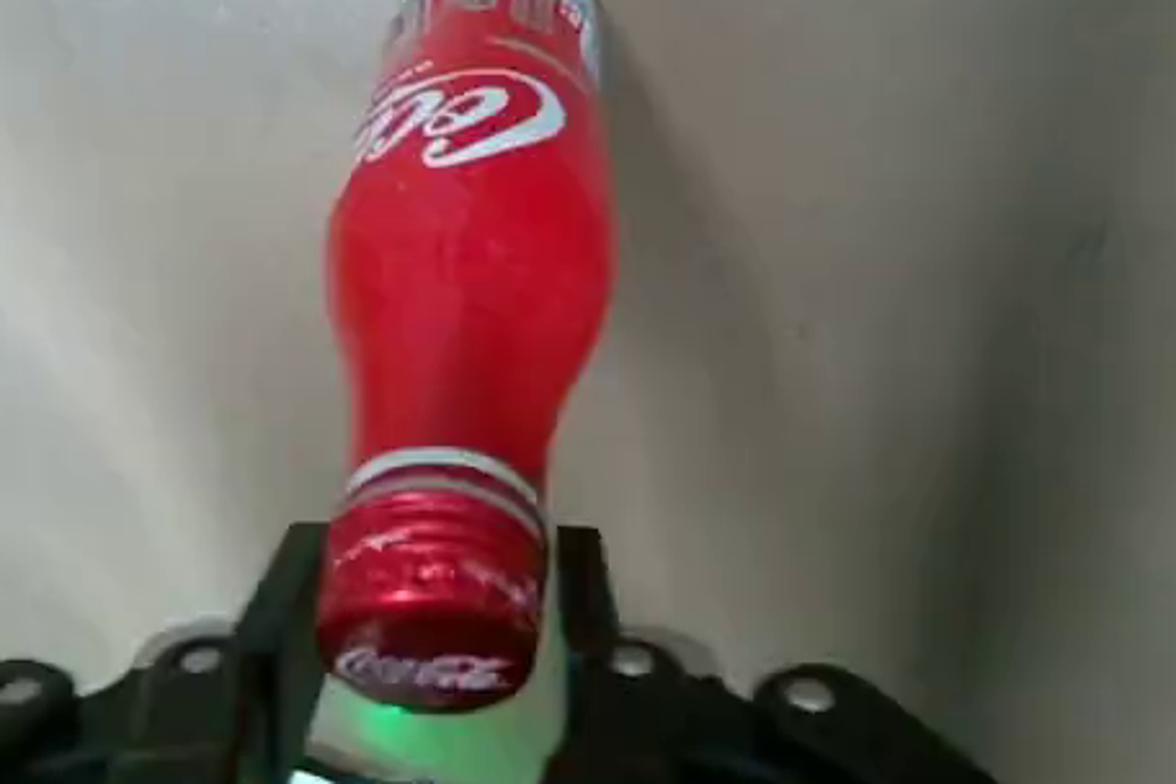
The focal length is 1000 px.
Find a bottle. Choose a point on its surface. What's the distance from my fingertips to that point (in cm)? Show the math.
Where the fingertips would meet: pixel (446, 579), depth ≈ 15.6 cm
Bottle: pixel (470, 241), depth ≈ 15.1 cm
Forward = object depth - fingertip depth = 15.1 - 15.6 = -0.5 cm
Right of the fingertips ≈ 0.4 cm
Down from the fingertips ≈ -5.3 cm
Total distance = √(forward² + right² + down²) = √((-0.5)² + 0.4² + (-5.3)²) = 5.3 cm
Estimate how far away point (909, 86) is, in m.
0.269
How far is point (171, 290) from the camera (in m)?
0.328
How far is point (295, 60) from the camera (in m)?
0.276
